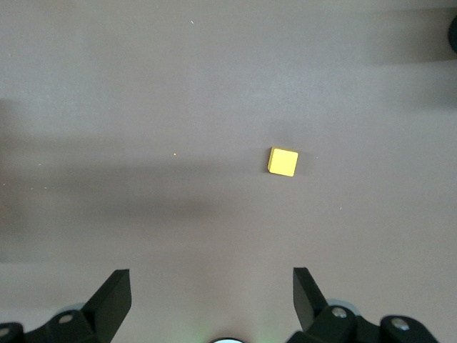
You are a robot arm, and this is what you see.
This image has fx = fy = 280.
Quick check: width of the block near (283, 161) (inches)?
2.3 in
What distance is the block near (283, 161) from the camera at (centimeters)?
56.2 cm
